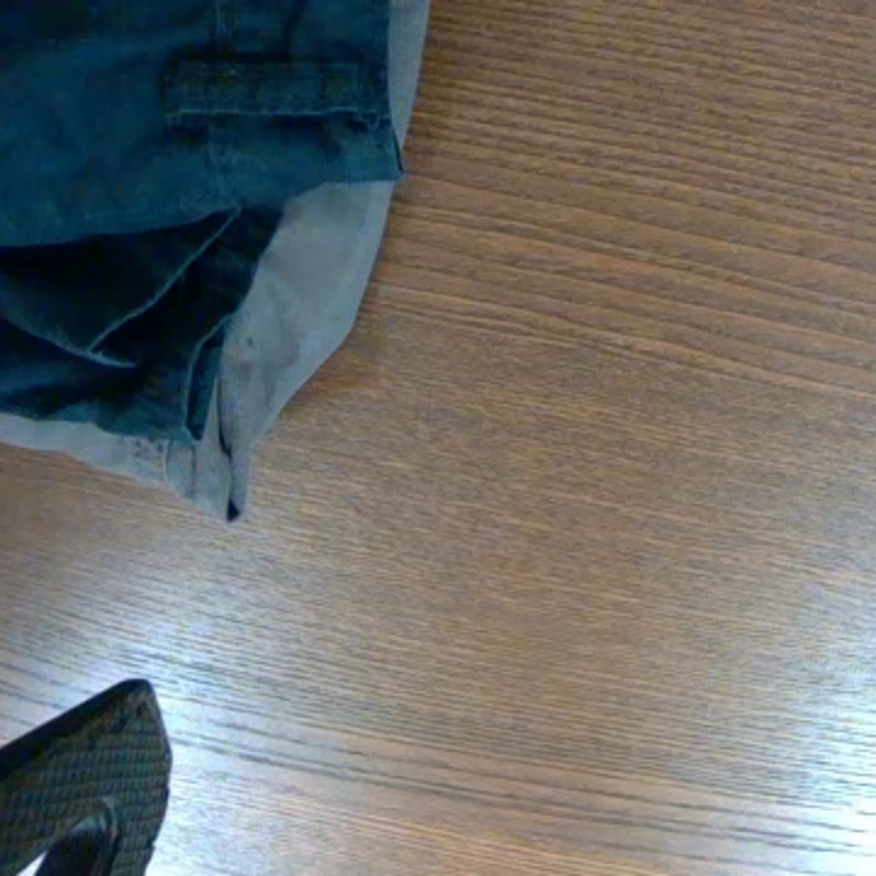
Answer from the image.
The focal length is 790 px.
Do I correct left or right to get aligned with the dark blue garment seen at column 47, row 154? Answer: Left
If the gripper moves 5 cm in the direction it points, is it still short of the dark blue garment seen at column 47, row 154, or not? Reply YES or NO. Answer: YES
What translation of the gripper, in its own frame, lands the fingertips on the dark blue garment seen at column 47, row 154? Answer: Left: 11.0 cm / up: 5.3 cm / forward: 10.9 cm
